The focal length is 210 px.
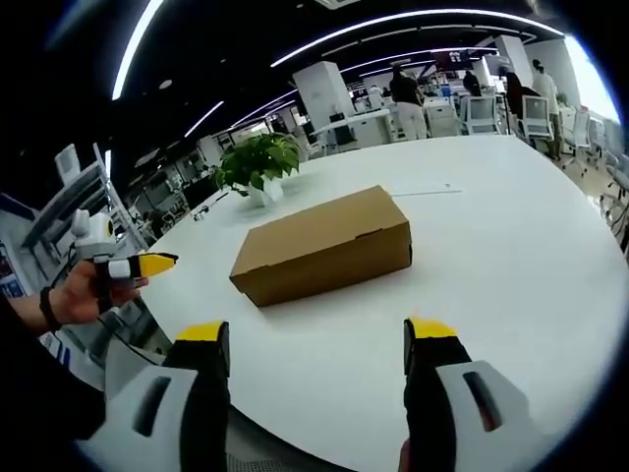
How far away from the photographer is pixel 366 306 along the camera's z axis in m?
0.29

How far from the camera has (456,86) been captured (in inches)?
71.59

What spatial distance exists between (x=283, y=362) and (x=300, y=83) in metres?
5.98

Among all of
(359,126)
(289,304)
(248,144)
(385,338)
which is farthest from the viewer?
(359,126)

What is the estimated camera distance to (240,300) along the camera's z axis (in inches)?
15.82

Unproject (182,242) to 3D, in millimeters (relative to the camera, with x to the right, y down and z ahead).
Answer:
(-708, 53, 941)

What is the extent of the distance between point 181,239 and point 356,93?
616.6cm

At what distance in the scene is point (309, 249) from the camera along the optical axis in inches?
11.89

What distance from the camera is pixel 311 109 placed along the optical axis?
192.94 inches

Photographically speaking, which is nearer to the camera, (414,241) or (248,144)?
(414,241)

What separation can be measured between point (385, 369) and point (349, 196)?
309mm

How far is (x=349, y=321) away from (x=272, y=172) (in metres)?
0.60

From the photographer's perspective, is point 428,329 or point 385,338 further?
point 385,338

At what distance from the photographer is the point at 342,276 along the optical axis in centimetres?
32.1

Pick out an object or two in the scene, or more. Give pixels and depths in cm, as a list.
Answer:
- plant (257,167): 71.1 cm

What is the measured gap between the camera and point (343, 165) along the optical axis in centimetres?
89.4

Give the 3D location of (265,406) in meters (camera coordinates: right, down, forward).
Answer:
(-0.065, 0.231, 0.197)

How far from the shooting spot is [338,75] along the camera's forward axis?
14.338 feet
